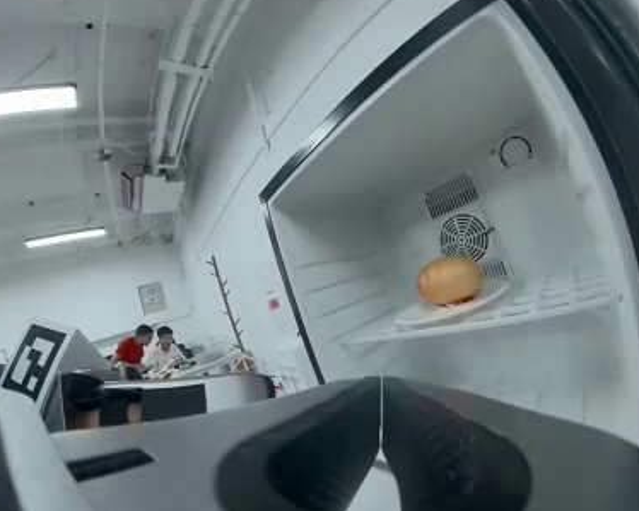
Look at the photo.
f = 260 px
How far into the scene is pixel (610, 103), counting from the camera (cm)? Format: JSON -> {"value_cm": 6.2}
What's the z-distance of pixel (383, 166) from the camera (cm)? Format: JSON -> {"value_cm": 35.0}
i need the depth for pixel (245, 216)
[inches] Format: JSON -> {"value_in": 78.7}
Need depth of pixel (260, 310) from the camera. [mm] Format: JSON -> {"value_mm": 2035}
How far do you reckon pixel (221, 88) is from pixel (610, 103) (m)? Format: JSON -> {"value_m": 2.687}
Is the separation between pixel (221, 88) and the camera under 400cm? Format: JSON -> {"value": true}
